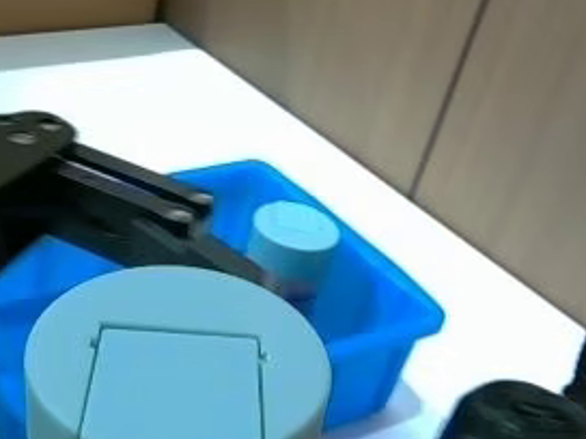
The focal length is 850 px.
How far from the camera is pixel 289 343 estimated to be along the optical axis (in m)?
0.130

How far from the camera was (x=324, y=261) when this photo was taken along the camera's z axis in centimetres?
47.7

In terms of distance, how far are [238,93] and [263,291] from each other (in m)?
0.704

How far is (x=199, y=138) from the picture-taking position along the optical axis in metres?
0.732

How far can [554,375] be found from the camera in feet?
1.902

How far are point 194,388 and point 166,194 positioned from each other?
8.3cm

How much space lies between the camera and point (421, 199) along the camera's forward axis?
724 mm

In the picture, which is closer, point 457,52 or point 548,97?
point 548,97

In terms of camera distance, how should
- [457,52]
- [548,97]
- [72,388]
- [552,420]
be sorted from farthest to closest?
[457,52]
[548,97]
[552,420]
[72,388]

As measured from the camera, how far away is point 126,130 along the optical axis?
2.350ft

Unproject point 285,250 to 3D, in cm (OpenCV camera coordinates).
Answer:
(-0.5, 1.7, 46.6)

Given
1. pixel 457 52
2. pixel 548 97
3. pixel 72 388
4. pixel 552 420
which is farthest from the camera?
pixel 457 52

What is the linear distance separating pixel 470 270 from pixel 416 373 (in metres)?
0.144

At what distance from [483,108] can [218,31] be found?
12.50 inches

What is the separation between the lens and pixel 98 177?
0.642 feet

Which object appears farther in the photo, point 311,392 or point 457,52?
point 457,52

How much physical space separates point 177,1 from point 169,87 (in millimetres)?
149

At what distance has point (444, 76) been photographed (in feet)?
2.239

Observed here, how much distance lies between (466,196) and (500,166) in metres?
0.040

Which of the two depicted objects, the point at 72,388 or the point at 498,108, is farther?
the point at 498,108

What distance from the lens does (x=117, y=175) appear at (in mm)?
196

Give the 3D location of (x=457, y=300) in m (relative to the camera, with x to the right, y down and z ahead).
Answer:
(0.114, 0.058, 0.628)

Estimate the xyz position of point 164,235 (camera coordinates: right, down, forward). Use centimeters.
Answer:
(-2.9, 0.4, 18.9)
